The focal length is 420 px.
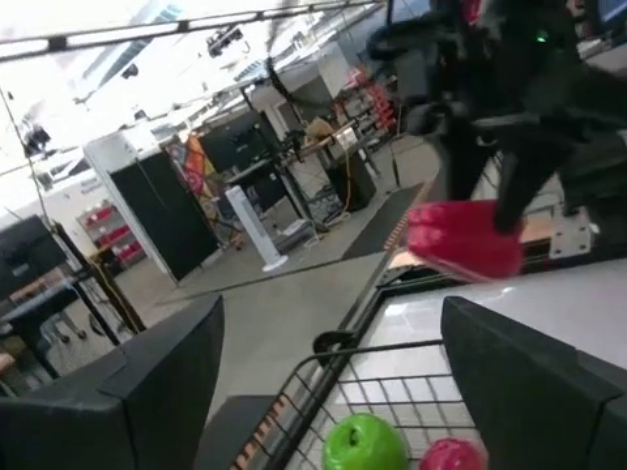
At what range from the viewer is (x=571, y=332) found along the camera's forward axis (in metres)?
0.49

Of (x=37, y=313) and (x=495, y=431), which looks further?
(x=37, y=313)

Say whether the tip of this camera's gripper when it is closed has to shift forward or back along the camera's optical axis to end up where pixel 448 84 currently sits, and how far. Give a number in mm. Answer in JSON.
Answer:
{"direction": "forward", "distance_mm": 193}

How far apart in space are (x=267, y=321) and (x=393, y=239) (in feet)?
3.81

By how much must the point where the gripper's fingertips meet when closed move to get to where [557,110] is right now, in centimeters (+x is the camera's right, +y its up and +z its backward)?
(13.6, 9.3, -14.2)

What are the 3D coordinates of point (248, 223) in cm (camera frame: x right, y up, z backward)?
(-62.3, 10.5, -403.7)

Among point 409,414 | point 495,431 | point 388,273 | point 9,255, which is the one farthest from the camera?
point 9,255

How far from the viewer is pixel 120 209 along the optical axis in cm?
487.4

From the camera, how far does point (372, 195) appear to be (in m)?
4.70

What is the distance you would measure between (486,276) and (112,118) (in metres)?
5.26

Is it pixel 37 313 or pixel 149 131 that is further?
pixel 149 131

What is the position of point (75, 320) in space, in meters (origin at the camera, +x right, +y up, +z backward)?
(-2.033, -0.730, -3.498)

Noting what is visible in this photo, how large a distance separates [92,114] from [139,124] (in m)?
0.54

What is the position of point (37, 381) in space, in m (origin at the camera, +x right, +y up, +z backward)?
(-1.989, -1.058, -2.928)

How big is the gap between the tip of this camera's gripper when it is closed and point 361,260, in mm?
3187

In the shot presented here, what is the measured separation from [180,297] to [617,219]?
4681 mm

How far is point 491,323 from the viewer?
88mm

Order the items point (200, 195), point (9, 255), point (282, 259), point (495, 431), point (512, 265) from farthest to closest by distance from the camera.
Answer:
1. point (200, 195)
2. point (282, 259)
3. point (9, 255)
4. point (512, 265)
5. point (495, 431)

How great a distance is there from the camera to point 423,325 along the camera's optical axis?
2.092 ft

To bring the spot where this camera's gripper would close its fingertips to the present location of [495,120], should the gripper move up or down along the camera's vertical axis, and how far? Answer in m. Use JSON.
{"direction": "up", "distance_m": 0.102}

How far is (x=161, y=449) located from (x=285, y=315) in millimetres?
3031

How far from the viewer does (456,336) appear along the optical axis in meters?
0.10

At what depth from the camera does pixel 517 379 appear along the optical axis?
0.08 meters

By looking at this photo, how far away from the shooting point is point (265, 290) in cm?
373.4

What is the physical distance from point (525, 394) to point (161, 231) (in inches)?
210.32

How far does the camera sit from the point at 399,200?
4.17 m

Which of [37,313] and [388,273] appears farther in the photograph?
[37,313]
